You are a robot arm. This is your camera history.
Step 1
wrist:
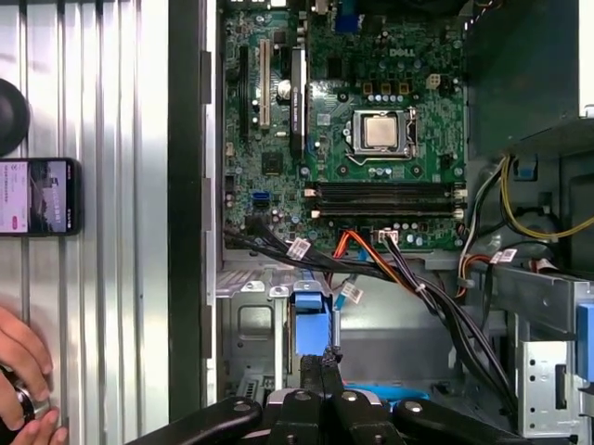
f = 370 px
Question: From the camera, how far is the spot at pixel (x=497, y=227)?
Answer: about 14.9 inches

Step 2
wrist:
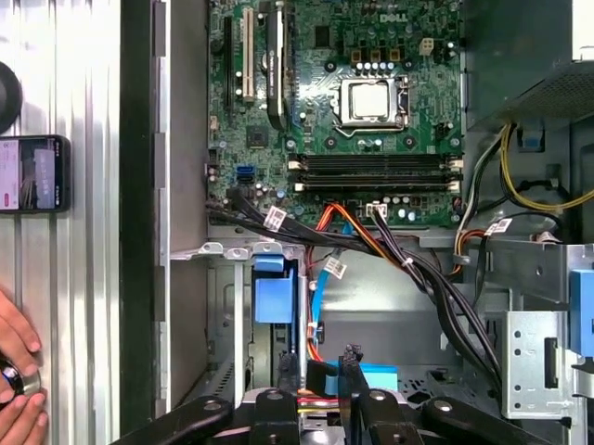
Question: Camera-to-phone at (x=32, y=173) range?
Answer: about 14.7 inches

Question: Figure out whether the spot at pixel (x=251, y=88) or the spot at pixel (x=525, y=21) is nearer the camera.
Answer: the spot at pixel (x=525, y=21)

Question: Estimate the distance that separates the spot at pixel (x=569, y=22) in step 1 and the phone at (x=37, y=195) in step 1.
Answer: about 18.7 inches

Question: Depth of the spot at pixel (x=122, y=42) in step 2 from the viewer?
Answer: about 8.0 inches

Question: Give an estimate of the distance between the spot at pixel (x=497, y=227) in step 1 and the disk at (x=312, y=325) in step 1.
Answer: about 10.1 inches

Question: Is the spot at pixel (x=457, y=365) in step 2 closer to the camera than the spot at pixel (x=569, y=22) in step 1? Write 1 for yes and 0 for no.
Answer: 0

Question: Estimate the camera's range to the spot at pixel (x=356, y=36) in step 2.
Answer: about 13.9 inches

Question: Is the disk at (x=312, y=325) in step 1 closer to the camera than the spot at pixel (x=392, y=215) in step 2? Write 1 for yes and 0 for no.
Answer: 1

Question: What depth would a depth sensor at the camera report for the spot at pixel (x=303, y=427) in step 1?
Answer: about 3.7 inches

